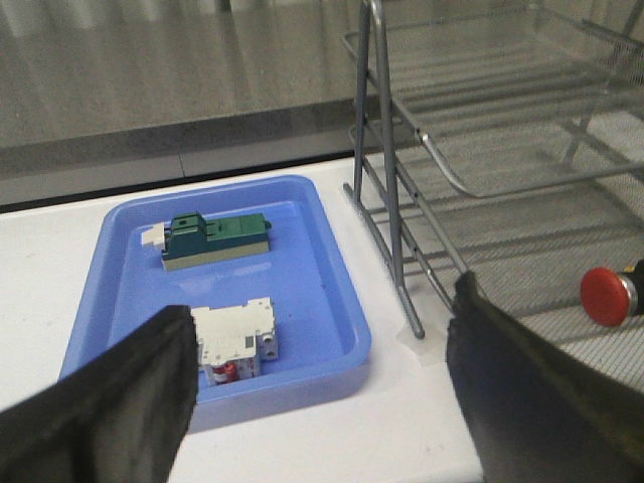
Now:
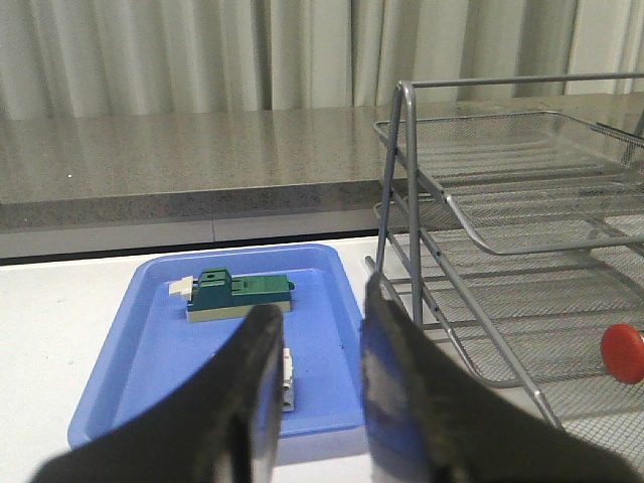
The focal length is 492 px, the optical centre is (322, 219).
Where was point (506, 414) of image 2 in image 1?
on the gripper
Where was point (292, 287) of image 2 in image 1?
[269, 226]
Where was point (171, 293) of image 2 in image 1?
[144, 243]
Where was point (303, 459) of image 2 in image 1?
[290, 406]
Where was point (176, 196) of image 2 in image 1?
[136, 133]
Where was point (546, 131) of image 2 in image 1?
[528, 31]
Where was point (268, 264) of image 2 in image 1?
[242, 199]
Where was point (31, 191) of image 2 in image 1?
out of view
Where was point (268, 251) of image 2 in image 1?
[241, 186]
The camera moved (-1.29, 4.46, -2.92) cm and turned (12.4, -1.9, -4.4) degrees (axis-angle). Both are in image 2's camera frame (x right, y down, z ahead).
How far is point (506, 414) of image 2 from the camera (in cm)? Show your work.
Same point in image 1: it moves with the camera, so can't triangulate
Depth by eye ≈ 6.9 cm
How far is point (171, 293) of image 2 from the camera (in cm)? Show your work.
Same point in image 1: (144, 243)
Lens distortion: small
With the camera's turn undone = (144, 243) rotated by (-12.4, 1.9, 4.4) degrees = (152, 338)
Disparity in y = 338 - 293 = 45 px
Pixels from centre = 338 - 219 = 119 px
Depth = (focal length × move down - pixels from centre × move ahead) / disparity = (492 × 4.46 - 119 × (-2.92)) / 45 = (2194.32 - (-347.48)) / 45 = 2541.8 / 45 = 56.5 cm
